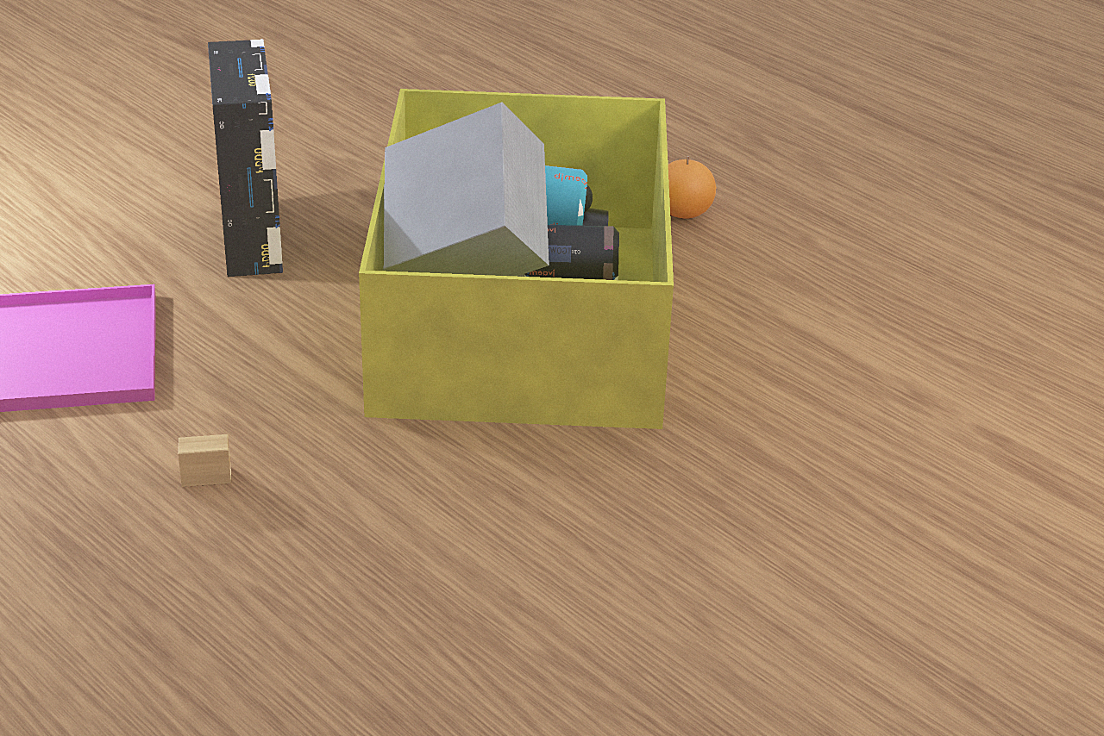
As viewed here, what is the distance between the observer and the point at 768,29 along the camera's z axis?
2648 millimetres

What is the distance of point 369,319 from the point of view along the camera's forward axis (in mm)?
1773

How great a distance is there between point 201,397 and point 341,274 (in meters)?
0.272

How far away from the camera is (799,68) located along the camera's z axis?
2543 millimetres

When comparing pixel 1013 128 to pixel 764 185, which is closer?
pixel 764 185

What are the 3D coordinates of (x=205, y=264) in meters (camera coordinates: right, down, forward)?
(-0.392, -0.118, 2.073)

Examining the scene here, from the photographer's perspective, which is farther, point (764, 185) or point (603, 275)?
point (764, 185)

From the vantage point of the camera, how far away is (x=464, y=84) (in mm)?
2474

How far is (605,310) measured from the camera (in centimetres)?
175.9

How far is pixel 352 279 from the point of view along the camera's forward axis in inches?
80.88

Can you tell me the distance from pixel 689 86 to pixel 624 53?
0.439 ft

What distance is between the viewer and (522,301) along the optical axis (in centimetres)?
175.6

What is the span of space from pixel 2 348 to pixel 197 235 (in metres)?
0.297

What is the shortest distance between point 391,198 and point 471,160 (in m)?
0.096

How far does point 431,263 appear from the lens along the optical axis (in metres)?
1.808

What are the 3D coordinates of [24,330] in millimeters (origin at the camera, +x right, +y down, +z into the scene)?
(-561, -40, 1946)

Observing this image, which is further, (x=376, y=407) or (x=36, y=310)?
(x=36, y=310)
